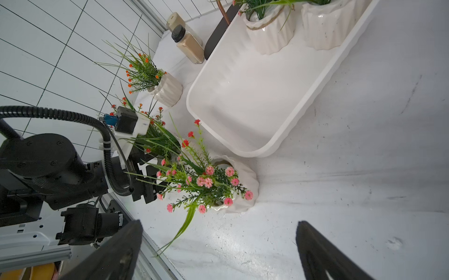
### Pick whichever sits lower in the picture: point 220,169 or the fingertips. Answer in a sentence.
In the picture, the fingertips appear lower than point 220,169.

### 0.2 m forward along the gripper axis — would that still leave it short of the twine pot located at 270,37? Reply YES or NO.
YES

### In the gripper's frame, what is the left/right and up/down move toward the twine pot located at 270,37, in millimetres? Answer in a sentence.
The in-plane displacement from the gripper axis to the twine pot located at 270,37 amounts to 104 mm right and 120 mm up.

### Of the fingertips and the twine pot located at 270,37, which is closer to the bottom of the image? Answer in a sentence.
The fingertips are nearer the bottom of the image than the twine pot located at 270,37.

